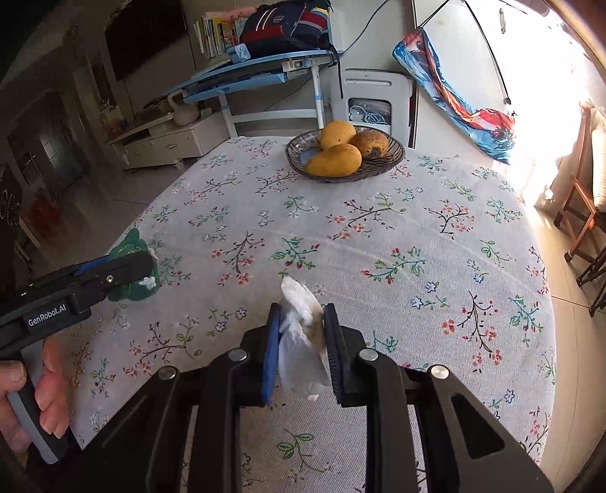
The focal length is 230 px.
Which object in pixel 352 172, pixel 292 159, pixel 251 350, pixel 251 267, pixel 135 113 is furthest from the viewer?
pixel 135 113

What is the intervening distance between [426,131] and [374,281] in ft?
3.164

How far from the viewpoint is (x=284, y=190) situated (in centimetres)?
25.2

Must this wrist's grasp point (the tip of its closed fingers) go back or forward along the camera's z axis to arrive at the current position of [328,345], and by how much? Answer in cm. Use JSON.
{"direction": "back", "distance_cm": 4.4}

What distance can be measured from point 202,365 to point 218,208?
17.5 cm

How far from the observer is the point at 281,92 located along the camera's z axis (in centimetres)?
109.4

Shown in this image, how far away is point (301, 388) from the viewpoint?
97mm

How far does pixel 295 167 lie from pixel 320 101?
904 mm

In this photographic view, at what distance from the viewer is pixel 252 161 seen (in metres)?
0.312

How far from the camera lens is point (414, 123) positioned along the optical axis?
0.804 metres

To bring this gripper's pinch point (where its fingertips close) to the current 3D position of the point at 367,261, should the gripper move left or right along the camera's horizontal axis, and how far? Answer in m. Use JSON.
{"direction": "right", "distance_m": 0.048}

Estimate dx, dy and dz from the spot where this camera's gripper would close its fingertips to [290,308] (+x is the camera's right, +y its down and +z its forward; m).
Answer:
(-0.007, -0.010, -0.019)

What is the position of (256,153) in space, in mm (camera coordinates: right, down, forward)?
(-70, -152, 326)

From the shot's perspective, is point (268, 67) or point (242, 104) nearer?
point (268, 67)

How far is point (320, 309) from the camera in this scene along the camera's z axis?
11.4 cm

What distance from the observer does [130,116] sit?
166.4 cm

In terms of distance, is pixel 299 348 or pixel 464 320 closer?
pixel 299 348

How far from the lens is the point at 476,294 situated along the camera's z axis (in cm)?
13.7

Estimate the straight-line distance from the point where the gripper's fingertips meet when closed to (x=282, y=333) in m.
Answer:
0.029

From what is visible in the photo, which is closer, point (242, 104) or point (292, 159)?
point (292, 159)

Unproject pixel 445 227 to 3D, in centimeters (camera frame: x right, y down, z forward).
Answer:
(13.0, -2.4, 18.3)

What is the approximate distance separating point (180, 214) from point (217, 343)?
0.182m

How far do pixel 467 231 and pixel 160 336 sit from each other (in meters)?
0.280

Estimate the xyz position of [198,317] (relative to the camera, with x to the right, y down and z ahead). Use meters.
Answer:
(-0.080, 0.048, 0.162)

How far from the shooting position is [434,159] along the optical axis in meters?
0.256

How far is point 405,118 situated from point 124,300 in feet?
3.528

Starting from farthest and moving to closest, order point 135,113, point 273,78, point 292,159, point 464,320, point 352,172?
point 135,113 → point 273,78 → point 292,159 → point 352,172 → point 464,320
